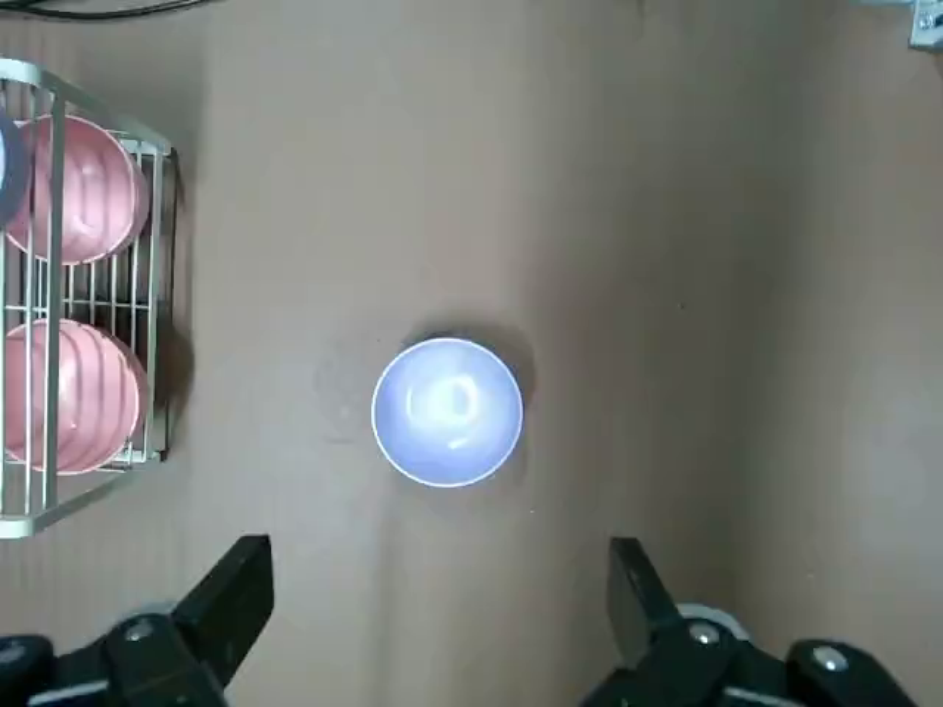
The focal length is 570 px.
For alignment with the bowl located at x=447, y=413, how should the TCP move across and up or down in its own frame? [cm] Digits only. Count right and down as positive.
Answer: -2.5, 5.2
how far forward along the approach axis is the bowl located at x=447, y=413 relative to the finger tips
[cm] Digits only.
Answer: 40.7
